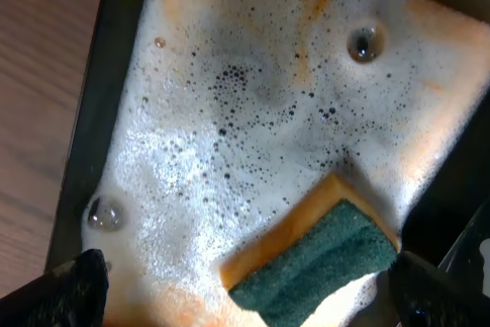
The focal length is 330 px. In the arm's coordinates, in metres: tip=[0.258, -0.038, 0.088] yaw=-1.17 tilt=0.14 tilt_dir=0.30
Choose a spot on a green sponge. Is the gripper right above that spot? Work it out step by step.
Green sponge: at (320, 258)
Going straight down, the gripper lands at: (245, 160)
Gap right in the image: about 0.040 m
Gap up in the image: about -0.045 m
Image right, in the arm's axes = (cos(yaw), sin(yaw)) = (cos(-1.17), sin(-1.17)) = (0.390, -0.921)
Image up, in the arm's axes = (-sin(yaw), cos(yaw)) = (0.921, 0.390)
Move = gap right * image right + gap up * image up = 0.040 * (0.390, -0.921) + (-0.045) * (0.921, 0.390) = (-0.026, -0.054) m
Target = tip + move = (0.258, -0.038) + (-0.026, -0.054) = (0.232, -0.092) m
Distance to move = sqrt((-0.026)^2 + (-0.054)^2) = 0.060 m
Lined up (within 0.02 m)? 0.060 >= 0.02, so no
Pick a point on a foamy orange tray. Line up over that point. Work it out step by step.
Foamy orange tray: at (225, 121)
Going straight down, the gripper lands at: (245, 160)
Gap right in the image: about -0.010 m
Gap up in the image: about 0.023 m
Image right, in the arm's axes = (cos(yaw), sin(yaw)) = (cos(-1.17), sin(-1.17)) = (0.390, -0.921)
Image up, in the arm's axes = (-sin(yaw), cos(yaw)) = (0.921, 0.390)
Move = gap right * image right + gap up * image up = -0.010 * (0.390, -0.921) + 0.023 * (0.921, 0.390) = (0.017, 0.018) m
Target = tip + move = (0.258, -0.038) + (0.017, 0.018) = (0.275, -0.020) m
Distance to move = sqrt(0.017^2 + 0.018^2) = 0.025 m
Lined up before moving (within 0.02 m)? 0.025 >= 0.02, so no
